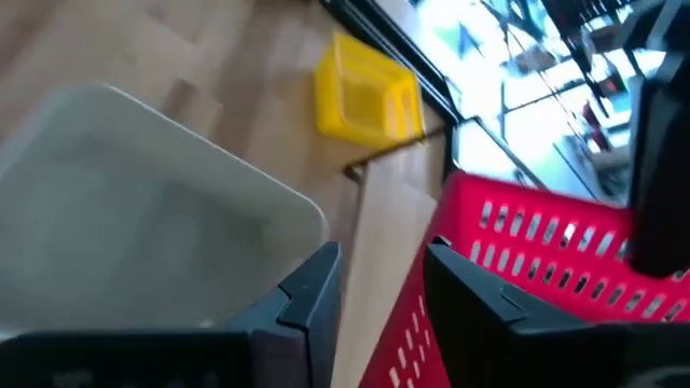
Along the gripper's forward direction, how far do the fingertips have left to the red basket at (544, 237)?
approx. 8.8 centimeters

Please report the left/right offset of the red basket at (544, 237) from the gripper.
right 10.3 centimeters

How much up-down offset separates the yellow basket at (368, 87) from the TCP's approach line in the tool frame?
up 2.3 centimeters

fingertips to the yellow basket at (368, 87), forward component along the tool axis only?
approx. 43.7 centimeters

